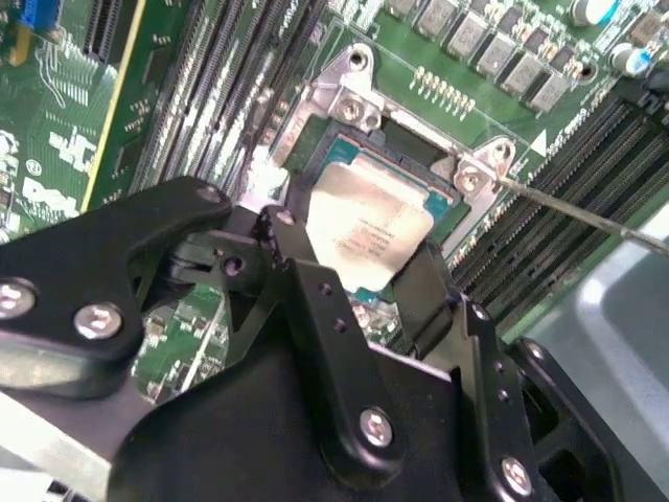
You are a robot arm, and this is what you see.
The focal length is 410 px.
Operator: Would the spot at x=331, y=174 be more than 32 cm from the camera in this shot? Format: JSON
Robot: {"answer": false}
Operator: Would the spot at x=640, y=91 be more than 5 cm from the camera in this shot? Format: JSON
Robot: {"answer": true}
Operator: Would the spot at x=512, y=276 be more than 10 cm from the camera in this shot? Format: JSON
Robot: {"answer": true}
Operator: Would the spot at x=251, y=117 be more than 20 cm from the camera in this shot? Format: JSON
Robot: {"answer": false}
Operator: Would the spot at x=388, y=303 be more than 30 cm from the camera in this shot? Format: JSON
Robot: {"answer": false}
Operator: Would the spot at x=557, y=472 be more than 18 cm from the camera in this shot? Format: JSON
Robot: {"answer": false}
